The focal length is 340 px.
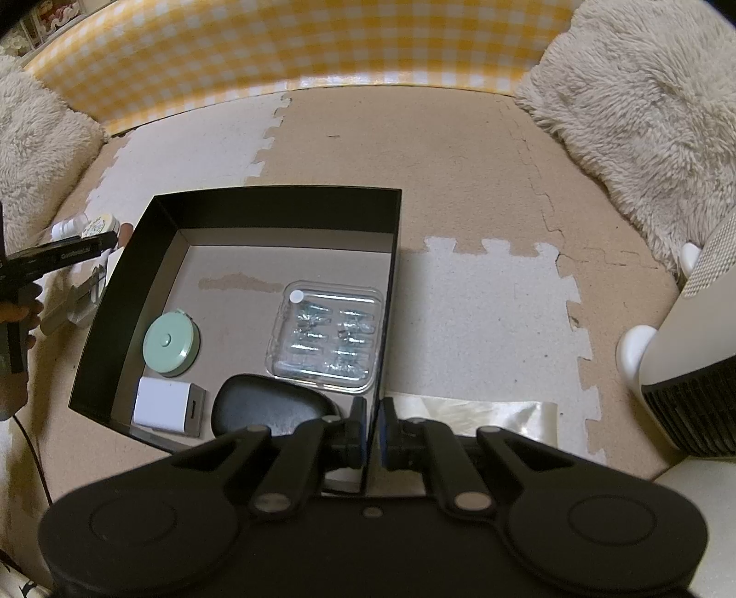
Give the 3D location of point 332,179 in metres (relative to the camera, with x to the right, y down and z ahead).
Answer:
(-0.041, -0.132, 0.303)

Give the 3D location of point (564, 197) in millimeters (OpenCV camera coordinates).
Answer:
(187, -121, 288)

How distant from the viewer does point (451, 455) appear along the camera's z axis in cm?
7.2

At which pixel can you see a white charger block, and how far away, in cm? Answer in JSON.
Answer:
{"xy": [168, 408], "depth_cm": 18.9}

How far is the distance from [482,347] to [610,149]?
9.82 inches

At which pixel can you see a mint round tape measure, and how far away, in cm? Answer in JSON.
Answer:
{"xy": [171, 342], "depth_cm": 22.1}

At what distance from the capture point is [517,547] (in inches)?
1.64

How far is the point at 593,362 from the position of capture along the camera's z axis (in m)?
0.218

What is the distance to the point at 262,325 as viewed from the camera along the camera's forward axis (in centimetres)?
23.7

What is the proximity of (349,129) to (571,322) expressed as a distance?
0.299 metres

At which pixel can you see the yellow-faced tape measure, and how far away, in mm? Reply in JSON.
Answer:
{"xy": [98, 224], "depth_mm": 302}

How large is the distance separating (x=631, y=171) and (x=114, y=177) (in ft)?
2.066

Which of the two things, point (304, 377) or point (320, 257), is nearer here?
point (304, 377)

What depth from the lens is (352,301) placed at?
0.238 m

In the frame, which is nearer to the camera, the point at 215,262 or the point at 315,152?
the point at 215,262

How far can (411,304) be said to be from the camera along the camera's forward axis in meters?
0.243

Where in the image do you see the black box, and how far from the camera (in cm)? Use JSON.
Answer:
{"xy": [276, 202], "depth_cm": 22.1}

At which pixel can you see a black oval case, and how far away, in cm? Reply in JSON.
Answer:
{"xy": [270, 410], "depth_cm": 18.2}

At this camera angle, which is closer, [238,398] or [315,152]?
[238,398]

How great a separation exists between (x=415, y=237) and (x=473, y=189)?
0.271 feet

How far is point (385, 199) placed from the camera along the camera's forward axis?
0.207 m

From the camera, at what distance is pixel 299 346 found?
226 millimetres
